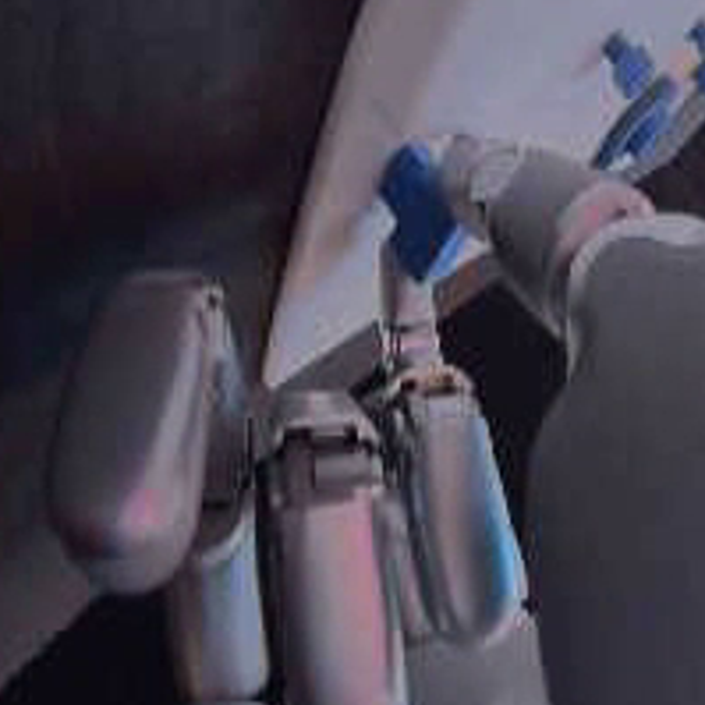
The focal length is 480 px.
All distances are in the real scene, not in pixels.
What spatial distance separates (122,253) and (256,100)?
3.5 cm

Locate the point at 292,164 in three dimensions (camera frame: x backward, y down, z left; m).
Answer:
(-0.110, -0.034, 0.015)

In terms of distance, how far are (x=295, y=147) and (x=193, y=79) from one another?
0.034 meters

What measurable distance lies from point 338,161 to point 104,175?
0.049m

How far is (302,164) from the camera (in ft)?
0.366

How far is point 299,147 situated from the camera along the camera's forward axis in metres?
0.106

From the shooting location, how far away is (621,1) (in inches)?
3.88

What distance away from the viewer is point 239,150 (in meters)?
0.095

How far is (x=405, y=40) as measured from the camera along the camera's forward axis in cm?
7.9

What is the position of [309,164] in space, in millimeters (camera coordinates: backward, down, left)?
(-113, -35, 11)

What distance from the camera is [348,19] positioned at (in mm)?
85

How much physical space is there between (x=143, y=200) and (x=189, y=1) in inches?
1.27

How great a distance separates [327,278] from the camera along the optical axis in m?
0.152

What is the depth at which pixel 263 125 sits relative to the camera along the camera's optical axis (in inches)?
3.70

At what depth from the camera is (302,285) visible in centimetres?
14.3

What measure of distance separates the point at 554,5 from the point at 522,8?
0.038 ft

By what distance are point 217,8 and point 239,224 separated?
1.92 inches

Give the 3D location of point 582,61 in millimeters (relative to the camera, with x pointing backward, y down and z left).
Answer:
(-118, -70, -63)
